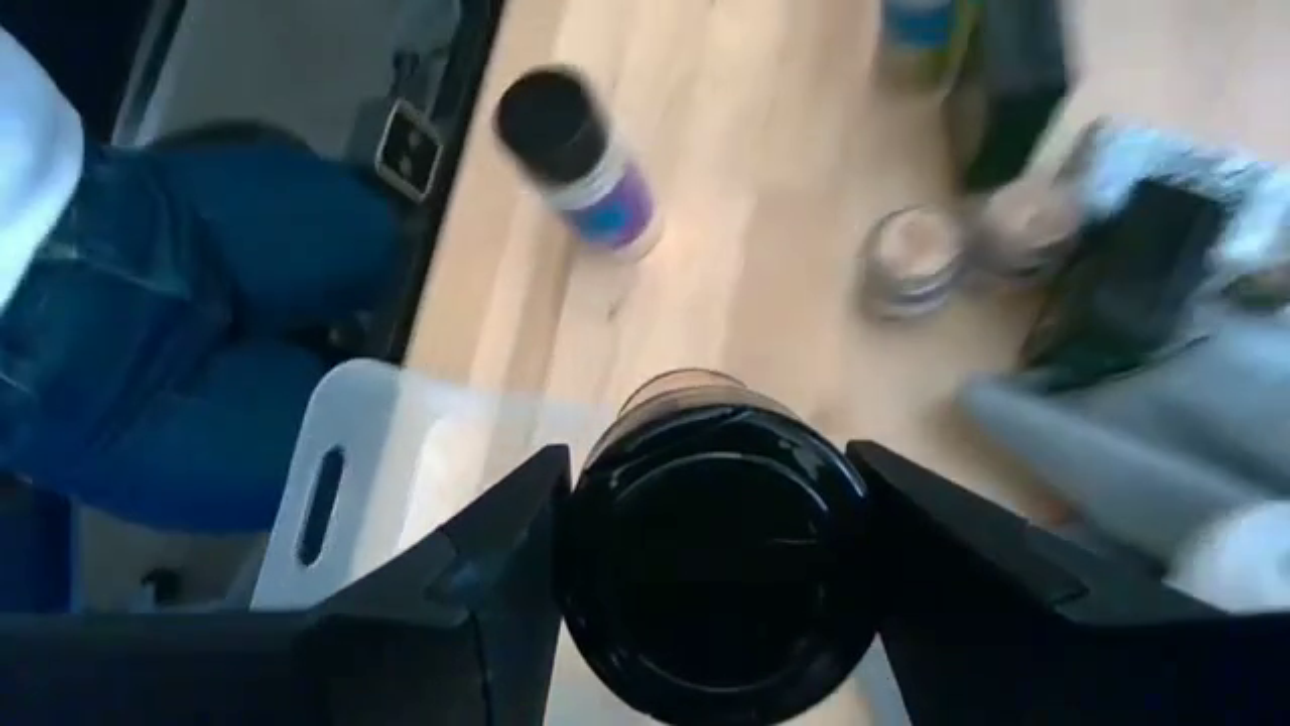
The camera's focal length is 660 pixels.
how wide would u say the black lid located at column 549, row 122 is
About 1.5 inches across.

